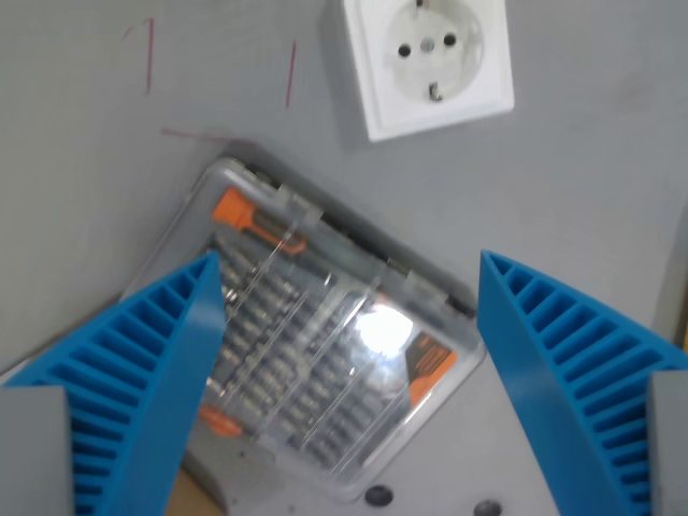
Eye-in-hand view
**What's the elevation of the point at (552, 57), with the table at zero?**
0 inches

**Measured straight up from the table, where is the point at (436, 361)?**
1 inch

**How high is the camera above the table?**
13 inches

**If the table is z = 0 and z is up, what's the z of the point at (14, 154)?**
0 inches

